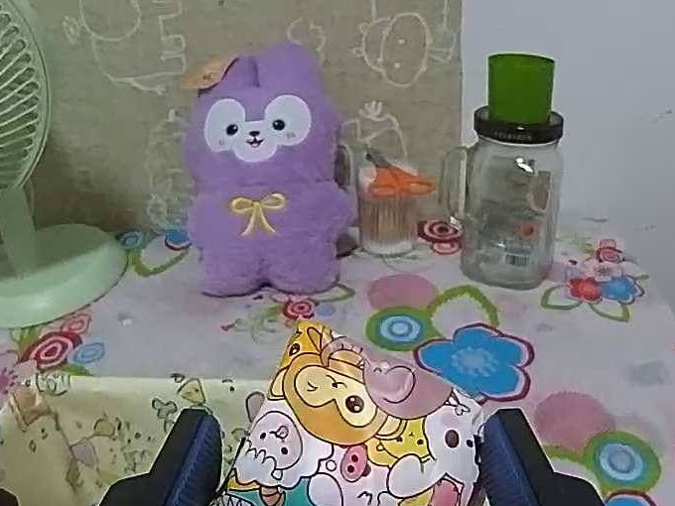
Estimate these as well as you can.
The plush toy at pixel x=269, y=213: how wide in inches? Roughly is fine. ~5 inches.
